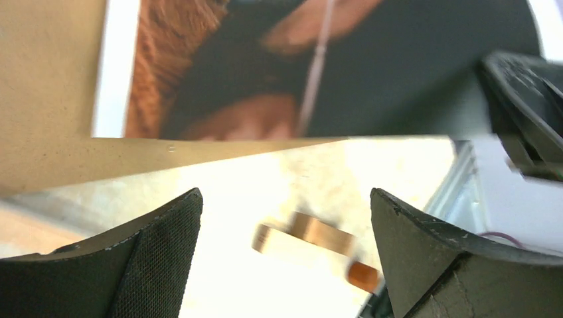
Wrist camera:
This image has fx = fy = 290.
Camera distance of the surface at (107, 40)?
roughly 0.183 m

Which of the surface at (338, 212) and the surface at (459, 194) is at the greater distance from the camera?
the surface at (459, 194)

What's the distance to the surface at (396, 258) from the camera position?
roughly 0.112 m

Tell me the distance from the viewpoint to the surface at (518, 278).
roughly 0.054 m

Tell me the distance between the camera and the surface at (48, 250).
roughly 0.174 m

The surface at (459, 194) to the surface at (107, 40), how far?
roughly 0.617 m

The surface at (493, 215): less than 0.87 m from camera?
yes

